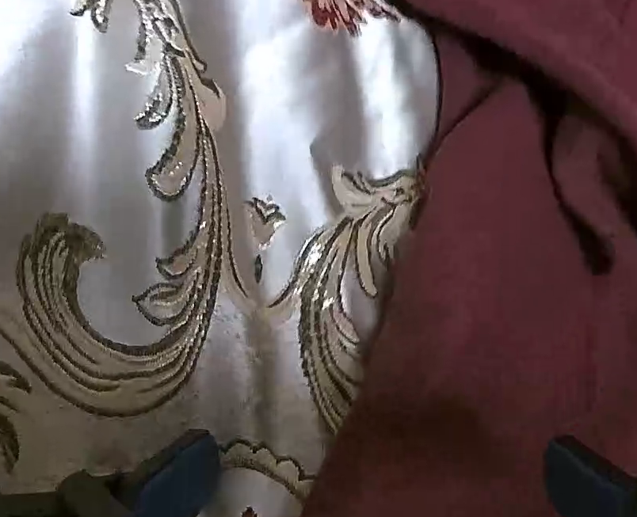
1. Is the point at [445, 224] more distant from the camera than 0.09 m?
Yes.
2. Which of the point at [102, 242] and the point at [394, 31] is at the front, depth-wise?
The point at [102, 242].
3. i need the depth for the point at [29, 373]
Approximately 0.129 m.
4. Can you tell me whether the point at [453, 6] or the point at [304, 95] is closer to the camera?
The point at [304, 95].
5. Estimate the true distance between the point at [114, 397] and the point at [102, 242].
Approximately 0.040 m.
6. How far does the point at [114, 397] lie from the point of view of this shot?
Approximately 0.141 m.
